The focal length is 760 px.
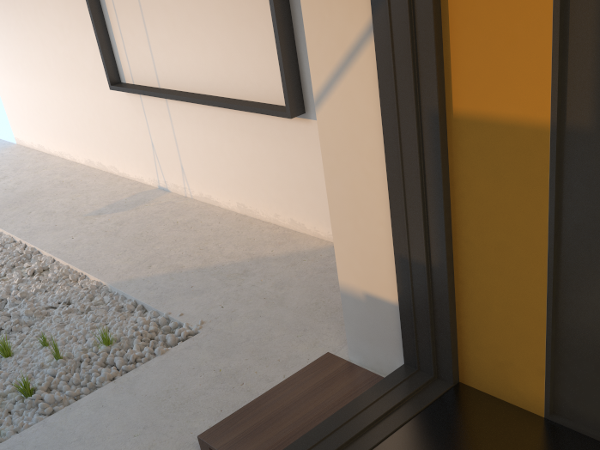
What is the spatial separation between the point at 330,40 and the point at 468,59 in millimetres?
575

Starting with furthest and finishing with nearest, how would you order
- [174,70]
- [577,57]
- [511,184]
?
[174,70], [511,184], [577,57]

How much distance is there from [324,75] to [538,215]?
931 millimetres

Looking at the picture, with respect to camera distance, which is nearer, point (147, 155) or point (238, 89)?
point (238, 89)

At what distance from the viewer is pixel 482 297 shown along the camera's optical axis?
102 inches

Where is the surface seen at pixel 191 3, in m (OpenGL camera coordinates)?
(-0.63, 1.27, -4.59)

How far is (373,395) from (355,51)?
1.23 meters

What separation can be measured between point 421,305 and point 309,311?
1078 mm

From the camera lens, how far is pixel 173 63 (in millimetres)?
4968

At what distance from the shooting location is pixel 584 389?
242cm

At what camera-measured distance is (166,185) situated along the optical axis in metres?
5.70

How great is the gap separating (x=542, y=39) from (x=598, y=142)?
313 millimetres

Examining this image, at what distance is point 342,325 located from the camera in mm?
3577

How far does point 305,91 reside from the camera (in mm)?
4156

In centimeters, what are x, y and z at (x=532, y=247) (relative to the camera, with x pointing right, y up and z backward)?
(72, -7, -235)

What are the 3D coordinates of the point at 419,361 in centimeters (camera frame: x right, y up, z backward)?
(46, -53, -289)

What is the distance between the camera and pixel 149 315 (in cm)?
403

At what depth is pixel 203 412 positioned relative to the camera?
3100mm

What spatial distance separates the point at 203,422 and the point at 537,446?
133cm

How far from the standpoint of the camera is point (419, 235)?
2640 mm

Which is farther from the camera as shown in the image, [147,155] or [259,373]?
[147,155]

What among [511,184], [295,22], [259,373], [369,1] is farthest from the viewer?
[295,22]
